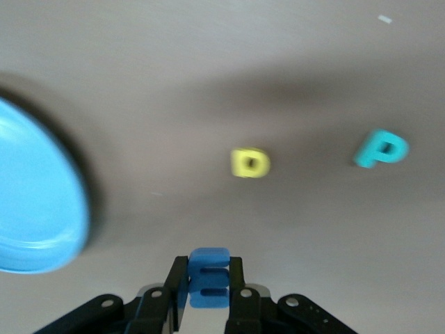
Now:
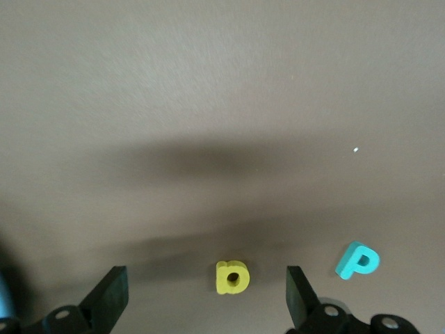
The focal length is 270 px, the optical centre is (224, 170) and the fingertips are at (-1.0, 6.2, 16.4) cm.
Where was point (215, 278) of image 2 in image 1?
[232, 161]
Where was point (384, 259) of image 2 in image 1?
[414, 147]
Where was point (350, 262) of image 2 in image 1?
[371, 150]
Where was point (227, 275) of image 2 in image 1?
[246, 160]
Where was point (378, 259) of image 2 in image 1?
[407, 146]
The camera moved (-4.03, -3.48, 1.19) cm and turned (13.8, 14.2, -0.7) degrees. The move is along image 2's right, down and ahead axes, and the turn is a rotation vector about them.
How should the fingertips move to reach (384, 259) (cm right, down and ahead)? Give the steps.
Same point in image 1: (414, 147)
Lens distortion: small
Corrected for the turn = (414, 147) rotated by (-13.8, -14.2, 0.7) degrees = (328, 213)
Parallax in x = 328 - 384 = -56 px
Pixels from centre = 328 - 224 = 104 px
Depth = (focal length × move right - pixels from centre × move ahead) / parallax = (270 × (-4.03) - 104 × 1.19) / (-56) = (-1088.1 - 123.76) / (-56) = -1211.86 / (-56) = 21.6 cm
Right of the camera = (x - centre x) × depth / focal length = (384 - 224) × 21.6 / 270 = 12.8 cm
Down from the camera = (y - centre y) × depth / focal length = (259 - 170) × 21.6 / 270 = 7.1 cm
Offset = (right, down, depth) - fingertips = (12.8, 7.1, 21.6) - (-1.0, 6.2, 16.4) = (13.8, 0.9, 5.2) cm
Between the fingers? no
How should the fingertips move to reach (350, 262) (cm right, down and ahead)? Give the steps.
Same point in image 1: (371, 150)
Lens distortion: small
Corrected for the turn = (371, 150) rotated by (-13.8, -14.2, 0.7) degrees = (294, 216)
Parallax in x = 294 - 350 = -56 px
Pixels from centre = 294 - 224 = 70 px
Depth = (focal length × move right - pixels from centre × move ahead) / parallax = (270 × (-4.03) - 70 × 1.19) / (-56) = (-1088.1 - 83.3) / (-56) = -1171.4 / (-56) = 20.9 cm
Right of the camera = (x - centre x) × depth / focal length = (350 - 224) × 20.9 / 270 = 9.8 cm
Down from the camera = (y - centre y) × depth / focal length = (262 - 170) × 20.9 / 270 = 7.1 cm
Offset = (right, down, depth) - fingertips = (9.8, 7.1, 20.9) - (-1.0, 6.2, 16.4) = (10.8, 0.9, 4.5) cm
Between the fingers? no
